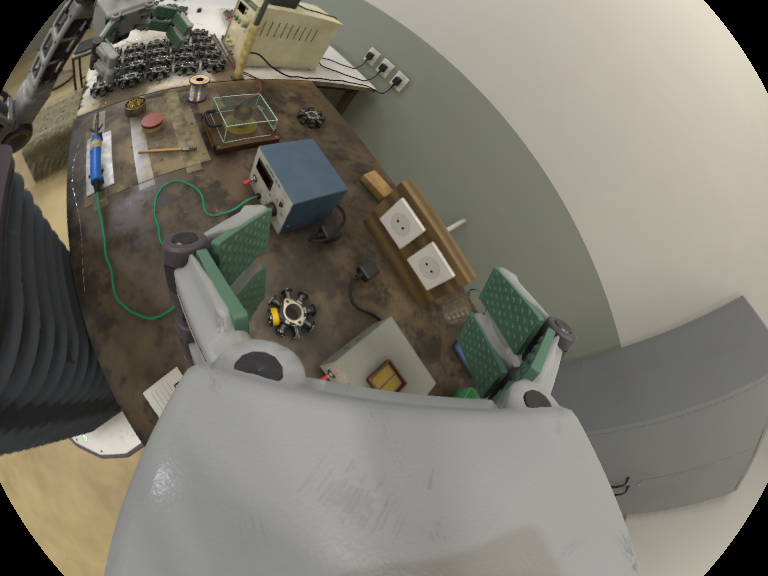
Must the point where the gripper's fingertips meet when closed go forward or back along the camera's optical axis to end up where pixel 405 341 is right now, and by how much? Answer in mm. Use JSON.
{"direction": "forward", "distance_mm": 333}

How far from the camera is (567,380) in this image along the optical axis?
932 mm

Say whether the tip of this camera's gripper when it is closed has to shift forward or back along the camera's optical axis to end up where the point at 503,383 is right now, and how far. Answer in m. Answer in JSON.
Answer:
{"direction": "back", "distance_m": 0.025}

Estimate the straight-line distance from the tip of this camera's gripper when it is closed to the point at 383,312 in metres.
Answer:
0.433

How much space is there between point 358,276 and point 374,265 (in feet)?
0.148

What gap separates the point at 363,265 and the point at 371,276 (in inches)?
1.08

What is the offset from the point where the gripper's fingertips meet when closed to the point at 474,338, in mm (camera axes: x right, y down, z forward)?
(52, 30, 2)

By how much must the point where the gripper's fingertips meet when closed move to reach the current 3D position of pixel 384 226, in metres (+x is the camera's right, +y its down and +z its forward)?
(0.005, -0.137, 0.451)

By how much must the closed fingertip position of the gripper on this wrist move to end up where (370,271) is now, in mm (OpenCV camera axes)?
(-24, -30, 393)

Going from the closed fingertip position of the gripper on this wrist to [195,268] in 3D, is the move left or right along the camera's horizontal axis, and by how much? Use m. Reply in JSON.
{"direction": "left", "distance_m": 0.045}

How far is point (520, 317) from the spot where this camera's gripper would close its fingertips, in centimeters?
7.0

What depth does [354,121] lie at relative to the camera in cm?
122.1

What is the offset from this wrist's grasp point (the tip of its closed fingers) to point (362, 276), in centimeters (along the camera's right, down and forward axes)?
(-3.9, -2.0, 38.7)

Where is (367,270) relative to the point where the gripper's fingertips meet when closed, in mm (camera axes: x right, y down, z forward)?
(-29, -32, 390)

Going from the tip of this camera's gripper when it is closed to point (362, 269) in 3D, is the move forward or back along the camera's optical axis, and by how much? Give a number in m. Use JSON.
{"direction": "forward", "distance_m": 0.386}

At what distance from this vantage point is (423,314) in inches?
24.62

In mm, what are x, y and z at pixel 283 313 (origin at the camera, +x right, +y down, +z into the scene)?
(-167, 42, 407)

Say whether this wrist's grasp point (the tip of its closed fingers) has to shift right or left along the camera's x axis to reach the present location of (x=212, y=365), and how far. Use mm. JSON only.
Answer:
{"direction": "left", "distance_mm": 23}

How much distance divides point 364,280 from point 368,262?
0.124ft

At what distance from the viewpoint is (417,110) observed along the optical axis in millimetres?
990
